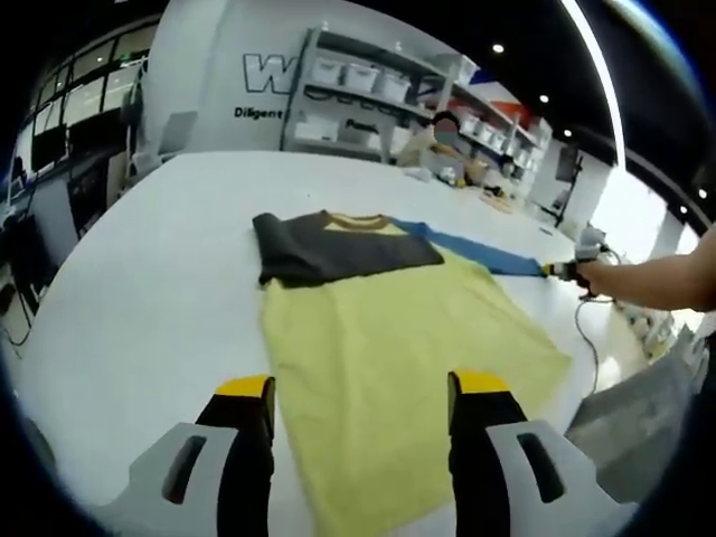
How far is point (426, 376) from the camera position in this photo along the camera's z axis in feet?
0.64

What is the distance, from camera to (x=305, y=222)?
1.240 feet

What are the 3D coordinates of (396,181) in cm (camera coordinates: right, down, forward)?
(12.1, -31.7, 82.9)

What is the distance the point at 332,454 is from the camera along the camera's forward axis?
12.2 cm

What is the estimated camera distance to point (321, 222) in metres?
0.39

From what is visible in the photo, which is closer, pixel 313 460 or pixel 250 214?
pixel 313 460

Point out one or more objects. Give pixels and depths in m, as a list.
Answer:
- garment (392, 323): 0.240 m

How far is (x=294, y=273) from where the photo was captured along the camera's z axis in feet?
0.82

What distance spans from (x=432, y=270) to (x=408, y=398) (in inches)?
8.62

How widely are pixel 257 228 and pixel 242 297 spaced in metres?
0.12

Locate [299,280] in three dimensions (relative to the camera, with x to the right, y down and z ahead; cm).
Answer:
(-7.0, 1.3, 25.3)

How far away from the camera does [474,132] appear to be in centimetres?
254.6

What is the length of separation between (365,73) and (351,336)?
2.26 m

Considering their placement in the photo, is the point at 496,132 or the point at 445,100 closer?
the point at 445,100

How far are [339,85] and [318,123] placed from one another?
435 mm

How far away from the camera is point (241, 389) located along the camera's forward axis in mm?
83

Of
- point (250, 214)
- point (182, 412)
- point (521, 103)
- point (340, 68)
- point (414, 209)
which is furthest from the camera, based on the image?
point (521, 103)

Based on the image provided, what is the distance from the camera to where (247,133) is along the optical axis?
1.99 m
